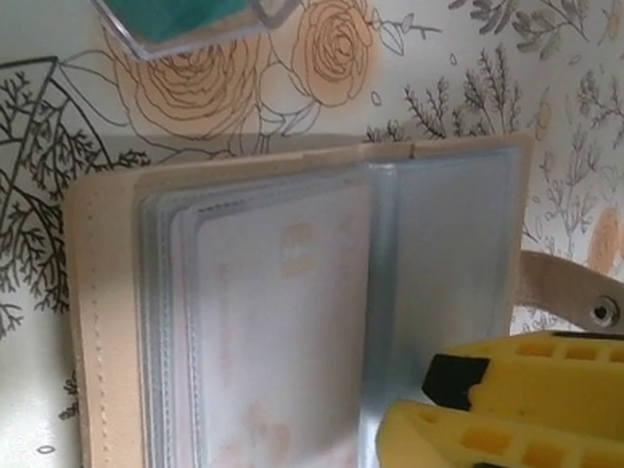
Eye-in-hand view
(1) Depth to pixel (150, 234), please. Use cm. Just the number.
Solution: 11.0
(2) Tell me the distance from the viewpoint to pixel (164, 234). Use cm. Just the number.
Solution: 11.2
(3) Which of these two is further from the camera: pixel (270, 388), pixel (129, 221)?
Solution: pixel (270, 388)
(4) Judging from the image, how far is the card holder at (97, 385) from pixel (270, 388)? Use cm. Just the number.
Solution: 4.3
(5) In the actual world, pixel (164, 234) is how far from pixel (32, 306)? Use cm. Just the number.
Solution: 2.6
